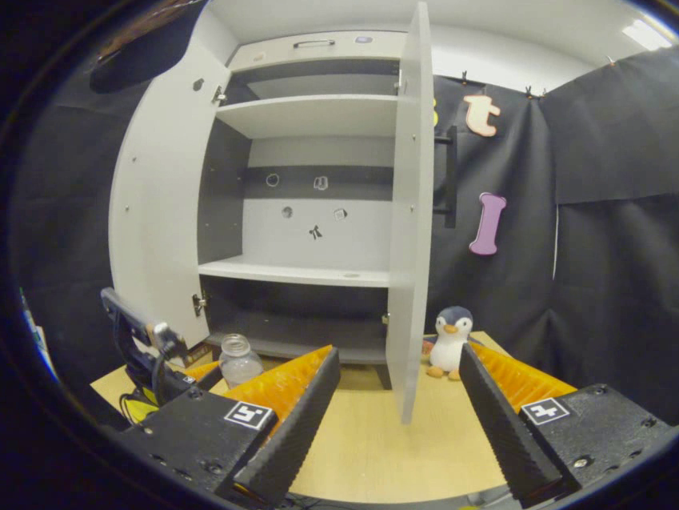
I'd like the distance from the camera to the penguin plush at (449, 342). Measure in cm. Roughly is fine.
65 centimetres
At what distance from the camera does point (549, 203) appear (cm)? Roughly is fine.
87 centimetres
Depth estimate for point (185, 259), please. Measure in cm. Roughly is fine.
53 centimetres
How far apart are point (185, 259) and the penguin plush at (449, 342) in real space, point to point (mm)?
746 millimetres
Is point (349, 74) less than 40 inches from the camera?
Yes
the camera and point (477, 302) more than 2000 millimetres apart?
No
